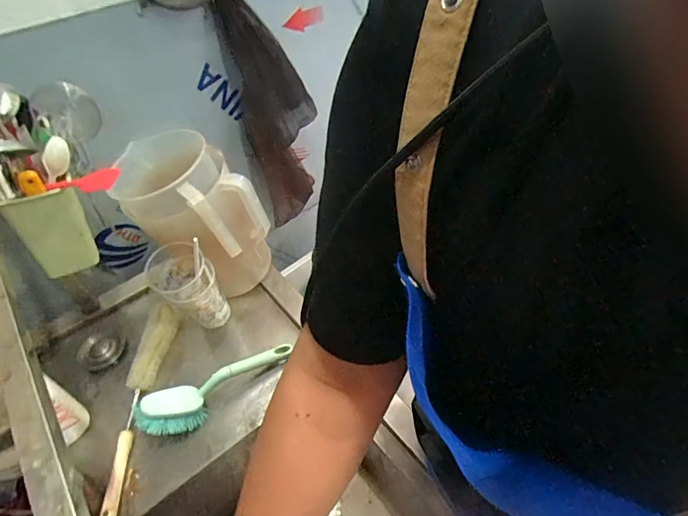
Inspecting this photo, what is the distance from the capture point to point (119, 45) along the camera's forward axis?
93.9cm

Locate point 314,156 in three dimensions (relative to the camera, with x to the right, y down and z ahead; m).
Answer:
(-0.080, -0.274, 1.145)

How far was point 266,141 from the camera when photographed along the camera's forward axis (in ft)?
3.539

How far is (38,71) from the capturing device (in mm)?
1014

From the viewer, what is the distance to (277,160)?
3.677ft

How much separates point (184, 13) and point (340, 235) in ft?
2.418

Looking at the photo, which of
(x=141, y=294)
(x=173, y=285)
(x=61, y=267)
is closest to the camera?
(x=61, y=267)

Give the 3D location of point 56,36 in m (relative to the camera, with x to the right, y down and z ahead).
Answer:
(-0.586, -0.453, 0.882)

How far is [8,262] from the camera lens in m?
0.900

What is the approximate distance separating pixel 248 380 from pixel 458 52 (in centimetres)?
66.3

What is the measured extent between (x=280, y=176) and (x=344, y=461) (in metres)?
0.892

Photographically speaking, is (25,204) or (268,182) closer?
(25,204)

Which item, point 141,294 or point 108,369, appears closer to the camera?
point 108,369

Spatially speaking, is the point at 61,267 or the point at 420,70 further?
the point at 61,267

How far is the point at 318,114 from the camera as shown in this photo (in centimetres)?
104.8

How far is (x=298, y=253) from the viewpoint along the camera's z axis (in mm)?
1398

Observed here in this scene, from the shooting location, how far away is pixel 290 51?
102.9 cm

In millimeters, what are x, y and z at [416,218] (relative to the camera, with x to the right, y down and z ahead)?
(40, -22, 230)

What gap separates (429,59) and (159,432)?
26.37 inches

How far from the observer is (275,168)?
113.2 centimetres

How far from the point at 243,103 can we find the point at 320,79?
0.861 feet

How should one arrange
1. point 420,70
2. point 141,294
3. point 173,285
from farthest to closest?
1. point 141,294
2. point 173,285
3. point 420,70

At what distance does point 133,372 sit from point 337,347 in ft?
1.730
